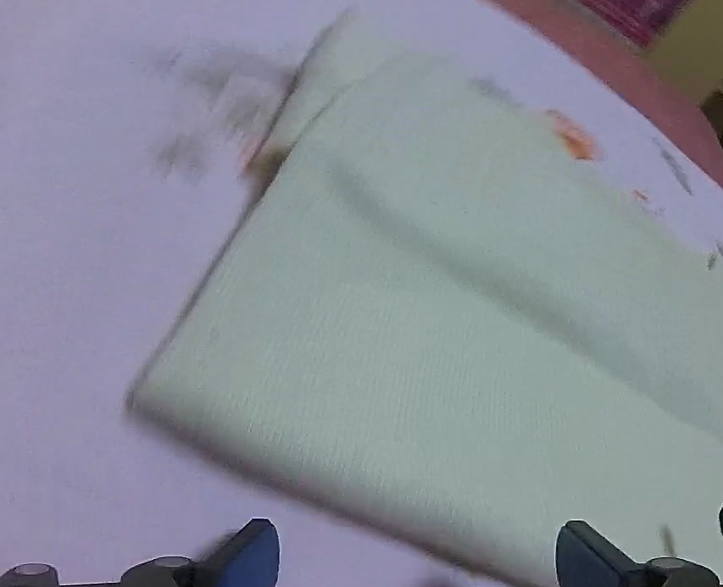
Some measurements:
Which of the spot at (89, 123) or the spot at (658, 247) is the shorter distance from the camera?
The spot at (89, 123)
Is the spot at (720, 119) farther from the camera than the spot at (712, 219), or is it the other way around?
The spot at (720, 119)
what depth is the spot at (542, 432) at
0.215 m
